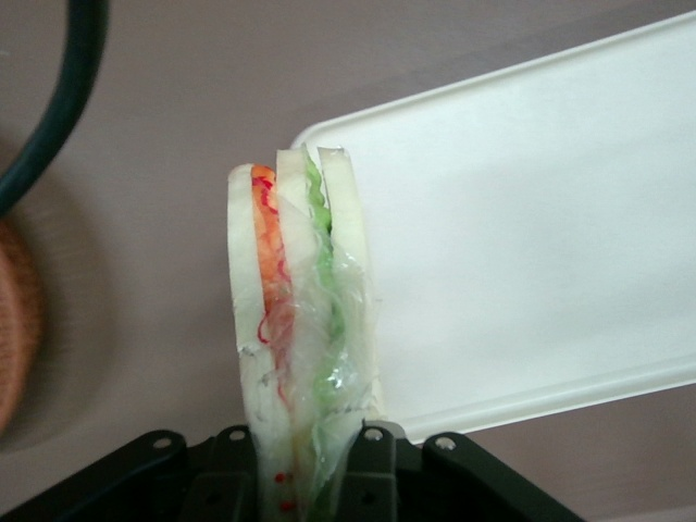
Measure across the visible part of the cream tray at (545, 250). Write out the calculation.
Actual span ≈ 27.2 cm
Opposite edges: (493, 73), (592, 404)
Span in pixels = √((592 − 493)² + (404 − 73)²) = 345 px
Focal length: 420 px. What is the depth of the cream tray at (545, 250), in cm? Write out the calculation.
Depth = focal length × actual span ÷ span in pixels = 420 × 27.2 ÷ 345 = 33.1 cm
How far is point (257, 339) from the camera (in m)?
0.127
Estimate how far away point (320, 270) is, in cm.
13.7
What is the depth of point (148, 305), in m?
0.349
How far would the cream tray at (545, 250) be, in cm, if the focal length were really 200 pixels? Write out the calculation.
Depth = focal length × actual span ÷ span in pixels = 200 × 27.2 ÷ 345 = 15.8 cm
